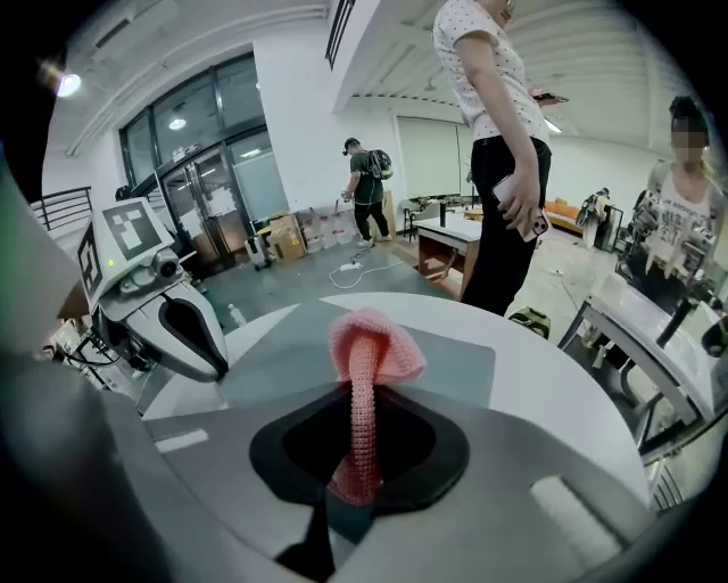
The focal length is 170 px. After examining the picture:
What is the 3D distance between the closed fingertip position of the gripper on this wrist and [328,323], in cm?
8.5

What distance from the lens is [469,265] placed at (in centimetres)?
103.4

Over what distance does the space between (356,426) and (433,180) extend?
4.580 metres

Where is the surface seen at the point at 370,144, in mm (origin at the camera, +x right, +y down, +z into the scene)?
(158, -2980, 2661)

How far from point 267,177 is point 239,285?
2.181 meters

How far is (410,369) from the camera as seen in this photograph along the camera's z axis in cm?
8.4

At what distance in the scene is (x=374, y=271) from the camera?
6.197 ft

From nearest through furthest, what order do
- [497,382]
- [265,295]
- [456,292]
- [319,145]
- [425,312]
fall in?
1. [497,382]
2. [425,312]
3. [456,292]
4. [265,295]
5. [319,145]

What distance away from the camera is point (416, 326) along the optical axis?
16.8 cm

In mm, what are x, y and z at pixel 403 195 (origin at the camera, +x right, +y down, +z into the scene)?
(894, -2233, 3346)

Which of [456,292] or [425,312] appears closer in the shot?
[425,312]

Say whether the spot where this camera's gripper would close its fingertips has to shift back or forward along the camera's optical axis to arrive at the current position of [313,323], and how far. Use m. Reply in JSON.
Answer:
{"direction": "forward", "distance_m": 0.081}

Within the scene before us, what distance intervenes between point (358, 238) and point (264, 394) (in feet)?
10.411

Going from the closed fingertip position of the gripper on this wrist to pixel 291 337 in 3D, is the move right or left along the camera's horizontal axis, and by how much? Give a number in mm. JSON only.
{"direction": "left", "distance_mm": 69}

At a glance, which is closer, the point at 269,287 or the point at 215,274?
the point at 269,287

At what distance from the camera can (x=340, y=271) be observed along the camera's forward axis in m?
2.055

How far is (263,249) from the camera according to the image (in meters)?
2.606

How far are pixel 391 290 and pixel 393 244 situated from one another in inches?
60.65

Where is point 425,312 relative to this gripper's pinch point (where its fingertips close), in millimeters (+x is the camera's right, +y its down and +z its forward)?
(78, -37, 77)

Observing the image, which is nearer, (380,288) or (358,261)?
(380,288)

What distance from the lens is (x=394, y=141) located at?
272.4 cm

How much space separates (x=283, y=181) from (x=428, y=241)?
2.915m

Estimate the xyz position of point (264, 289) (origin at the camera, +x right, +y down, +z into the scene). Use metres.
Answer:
(-1.283, -0.109, 2.076)

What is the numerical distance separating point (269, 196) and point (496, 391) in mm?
3982

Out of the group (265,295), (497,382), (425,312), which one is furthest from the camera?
(265,295)

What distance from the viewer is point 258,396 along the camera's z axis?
124mm

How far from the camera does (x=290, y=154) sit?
2453mm
